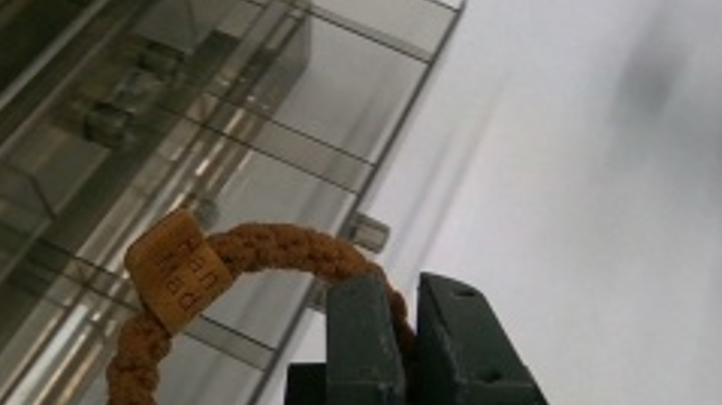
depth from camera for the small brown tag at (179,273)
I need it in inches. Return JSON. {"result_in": 3.6}
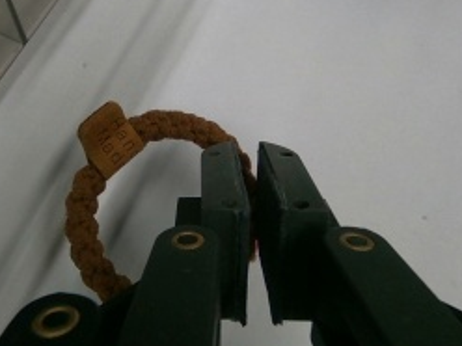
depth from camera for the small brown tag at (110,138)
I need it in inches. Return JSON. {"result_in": 3.6}
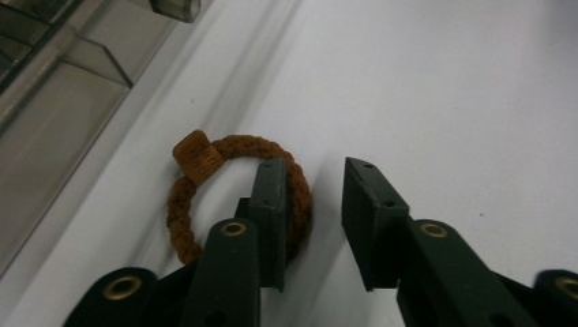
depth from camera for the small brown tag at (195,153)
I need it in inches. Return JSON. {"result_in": 4.1}
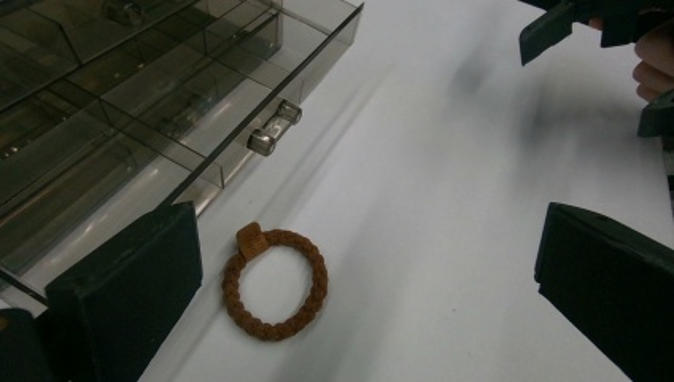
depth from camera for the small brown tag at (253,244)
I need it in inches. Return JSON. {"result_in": 6.9}
